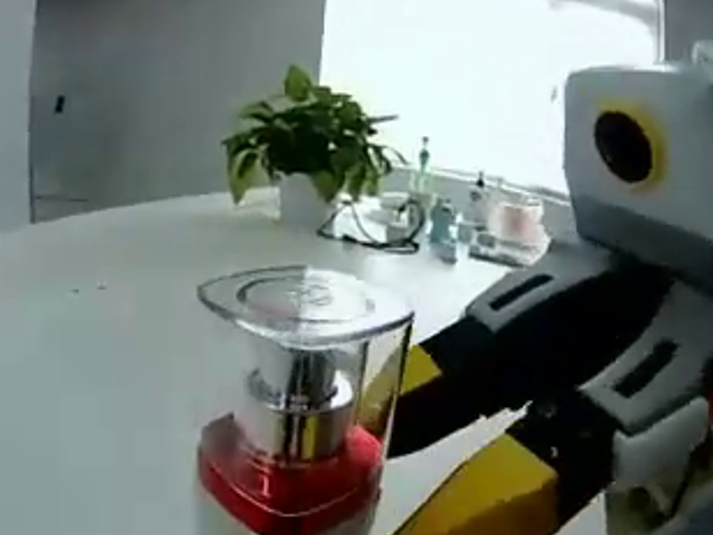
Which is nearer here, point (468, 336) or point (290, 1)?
point (468, 336)

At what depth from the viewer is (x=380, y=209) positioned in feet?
4.590

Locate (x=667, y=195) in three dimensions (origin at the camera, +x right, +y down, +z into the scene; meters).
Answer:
(0.092, -0.027, 0.123)

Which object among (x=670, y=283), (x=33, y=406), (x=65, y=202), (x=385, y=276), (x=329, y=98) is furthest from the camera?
(x=65, y=202)

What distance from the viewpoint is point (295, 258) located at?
827 millimetres

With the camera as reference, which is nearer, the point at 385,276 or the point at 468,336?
the point at 468,336

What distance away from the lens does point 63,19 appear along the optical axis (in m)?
2.722

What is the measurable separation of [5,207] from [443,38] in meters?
2.513

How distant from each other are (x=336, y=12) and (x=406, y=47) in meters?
0.420

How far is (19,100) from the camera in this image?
7.220ft

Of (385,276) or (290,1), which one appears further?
(290,1)

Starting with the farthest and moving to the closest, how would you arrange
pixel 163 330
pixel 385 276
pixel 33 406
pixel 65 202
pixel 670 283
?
pixel 65 202 → pixel 385 276 → pixel 163 330 → pixel 33 406 → pixel 670 283

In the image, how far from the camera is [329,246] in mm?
963

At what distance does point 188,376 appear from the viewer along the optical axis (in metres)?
0.384

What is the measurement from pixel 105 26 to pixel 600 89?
341.7cm

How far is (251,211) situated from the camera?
4.234 ft

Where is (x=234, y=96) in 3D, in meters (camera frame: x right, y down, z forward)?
(-0.628, -0.984, 2.574)

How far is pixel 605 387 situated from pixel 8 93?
2985 millimetres

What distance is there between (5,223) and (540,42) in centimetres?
299.2

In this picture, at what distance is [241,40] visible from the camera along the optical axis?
249.7 cm

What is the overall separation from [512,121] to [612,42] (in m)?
0.722

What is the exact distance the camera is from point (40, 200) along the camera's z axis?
2992 millimetres

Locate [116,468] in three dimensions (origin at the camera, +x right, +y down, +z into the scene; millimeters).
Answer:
(-146, 120, 255)
